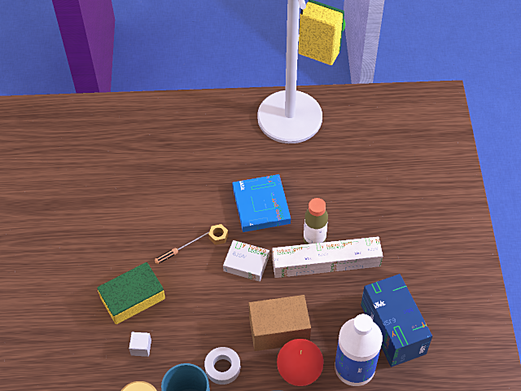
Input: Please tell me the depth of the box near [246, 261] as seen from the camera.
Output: 1.73 m
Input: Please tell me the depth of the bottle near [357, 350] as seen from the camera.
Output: 1.51 m
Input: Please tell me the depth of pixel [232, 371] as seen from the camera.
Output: 1.62 m
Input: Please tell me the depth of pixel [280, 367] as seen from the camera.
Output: 1.59 m
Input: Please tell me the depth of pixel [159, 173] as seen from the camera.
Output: 1.87 m
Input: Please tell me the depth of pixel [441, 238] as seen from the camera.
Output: 1.78 m
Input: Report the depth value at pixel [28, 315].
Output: 1.70 m
